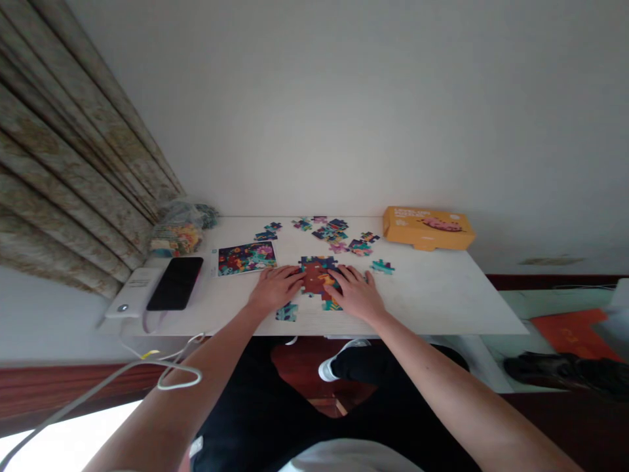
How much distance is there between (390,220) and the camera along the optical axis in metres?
0.615

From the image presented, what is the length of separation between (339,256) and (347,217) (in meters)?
0.205

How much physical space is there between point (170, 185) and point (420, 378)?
0.745 metres

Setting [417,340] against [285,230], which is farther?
[285,230]

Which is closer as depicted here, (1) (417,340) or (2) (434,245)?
(1) (417,340)

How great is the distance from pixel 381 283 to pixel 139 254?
627mm

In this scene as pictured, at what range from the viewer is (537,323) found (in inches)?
29.43

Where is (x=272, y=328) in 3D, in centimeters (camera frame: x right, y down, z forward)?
(-8.8, 25.7, 41.8)

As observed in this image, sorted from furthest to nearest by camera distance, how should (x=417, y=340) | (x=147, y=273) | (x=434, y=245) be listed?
1. (x=434, y=245)
2. (x=147, y=273)
3. (x=417, y=340)

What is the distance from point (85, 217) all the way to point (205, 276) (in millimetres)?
279

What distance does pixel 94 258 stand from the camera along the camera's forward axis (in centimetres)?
36.5

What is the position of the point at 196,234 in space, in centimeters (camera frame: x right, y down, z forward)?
(-33.3, -0.3, 55.2)

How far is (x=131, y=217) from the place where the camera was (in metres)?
0.455

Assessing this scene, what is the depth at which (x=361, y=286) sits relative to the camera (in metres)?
0.474

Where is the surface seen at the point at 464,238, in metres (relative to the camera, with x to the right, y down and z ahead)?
(0.418, 0.011, 0.604)

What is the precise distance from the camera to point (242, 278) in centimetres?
51.6

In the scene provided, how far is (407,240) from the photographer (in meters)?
0.610

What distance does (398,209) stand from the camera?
0.659 metres

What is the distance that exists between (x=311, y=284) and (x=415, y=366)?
26.7 centimetres

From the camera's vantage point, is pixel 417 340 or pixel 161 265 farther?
pixel 161 265

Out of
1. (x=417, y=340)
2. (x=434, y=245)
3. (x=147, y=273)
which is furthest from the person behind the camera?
(x=434, y=245)

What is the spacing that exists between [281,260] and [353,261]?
19.6 cm

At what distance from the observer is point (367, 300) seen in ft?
1.405
